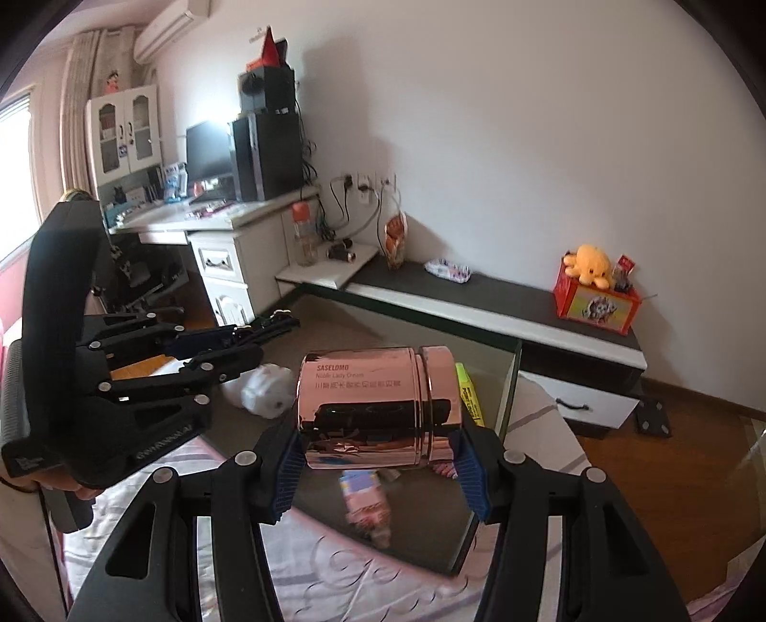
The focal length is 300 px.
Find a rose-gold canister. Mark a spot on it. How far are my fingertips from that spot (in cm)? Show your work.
Where the fingertips would meet: pixel (379, 409), depth: about 12.9 cm
Rose-gold canister: pixel (373, 409), depth: about 8.8 cm
Forward = object depth - fingertip depth = 8.8 - 12.9 = -4.1 cm
Right of the fingertips: about -0.2 cm
Down from the fingertips: about -1.2 cm
Straight-line distance = sqrt(forward^2 + right^2 + down^2) = sqrt((-4.1)^2 + (-0.2)^2 + (-1.2)^2) = 4.3 cm
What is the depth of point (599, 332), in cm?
86.5
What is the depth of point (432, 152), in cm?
100.2
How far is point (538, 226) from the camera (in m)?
0.992
